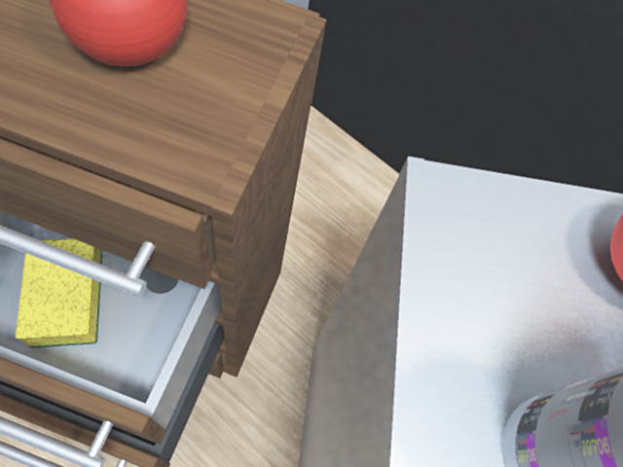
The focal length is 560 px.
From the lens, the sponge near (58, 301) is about 485 millimeters away.
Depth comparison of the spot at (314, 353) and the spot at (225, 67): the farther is the spot at (314, 353).
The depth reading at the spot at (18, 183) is 360 millimeters.
